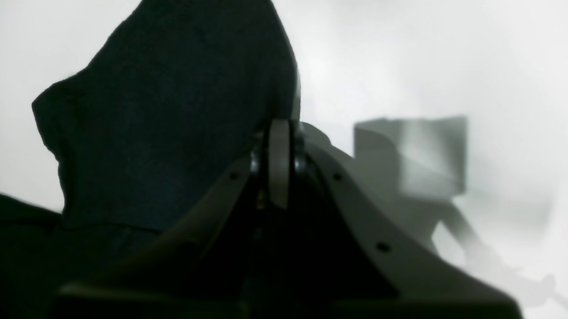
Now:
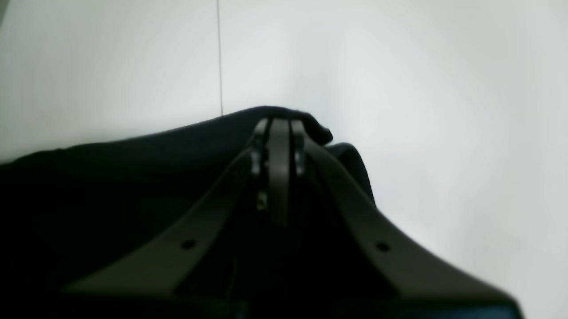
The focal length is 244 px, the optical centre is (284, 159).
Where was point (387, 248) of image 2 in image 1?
on the gripper
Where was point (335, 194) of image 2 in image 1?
on the gripper
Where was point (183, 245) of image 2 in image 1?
on the gripper
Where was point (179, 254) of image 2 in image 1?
on the gripper
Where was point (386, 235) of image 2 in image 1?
on the gripper
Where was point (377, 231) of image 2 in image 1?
on the gripper
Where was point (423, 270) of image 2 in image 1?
on the gripper
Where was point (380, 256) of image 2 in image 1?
on the gripper
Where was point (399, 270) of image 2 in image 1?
on the gripper
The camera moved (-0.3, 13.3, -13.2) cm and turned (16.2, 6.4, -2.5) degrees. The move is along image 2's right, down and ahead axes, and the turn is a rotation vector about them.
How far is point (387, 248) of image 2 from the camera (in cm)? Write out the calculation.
In image 1: it moves with the camera, so can't triangulate
Depth by eye: about 5.8 cm
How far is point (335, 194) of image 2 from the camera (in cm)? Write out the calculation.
In image 1: it moves with the camera, so can't triangulate
Depth by eye: about 7.7 cm
